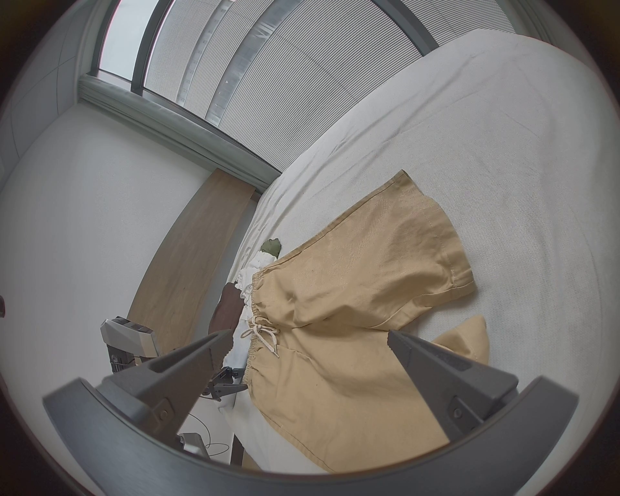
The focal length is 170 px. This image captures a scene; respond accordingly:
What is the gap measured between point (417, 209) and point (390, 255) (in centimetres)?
6.9

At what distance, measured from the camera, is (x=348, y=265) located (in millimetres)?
256

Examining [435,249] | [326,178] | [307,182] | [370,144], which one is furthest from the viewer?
[307,182]

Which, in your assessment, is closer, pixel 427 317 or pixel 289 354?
pixel 427 317

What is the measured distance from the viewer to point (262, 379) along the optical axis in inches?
11.59

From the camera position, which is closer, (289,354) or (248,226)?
(289,354)

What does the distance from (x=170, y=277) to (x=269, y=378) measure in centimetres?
91.2

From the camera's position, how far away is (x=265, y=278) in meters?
0.43

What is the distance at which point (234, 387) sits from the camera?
0.29 m

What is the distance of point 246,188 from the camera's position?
4.400ft

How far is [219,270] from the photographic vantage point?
39.91 inches

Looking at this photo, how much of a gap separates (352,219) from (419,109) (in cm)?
34.9

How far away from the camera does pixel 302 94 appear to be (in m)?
0.81

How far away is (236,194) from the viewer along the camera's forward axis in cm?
127.2

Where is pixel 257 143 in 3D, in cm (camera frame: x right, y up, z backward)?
(-40.6, 82.1, -113.9)

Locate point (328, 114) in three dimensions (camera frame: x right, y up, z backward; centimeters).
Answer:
(12.1, 86.7, -90.2)

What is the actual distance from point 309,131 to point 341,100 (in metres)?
0.30

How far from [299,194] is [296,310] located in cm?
47.7

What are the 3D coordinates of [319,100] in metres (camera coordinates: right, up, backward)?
(0.064, 0.926, -0.836)

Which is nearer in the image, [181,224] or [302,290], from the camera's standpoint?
[302,290]

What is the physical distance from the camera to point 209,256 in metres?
0.99

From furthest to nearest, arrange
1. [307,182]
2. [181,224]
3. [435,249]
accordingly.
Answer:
[181,224] → [307,182] → [435,249]

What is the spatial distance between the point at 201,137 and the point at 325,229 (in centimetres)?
127.8
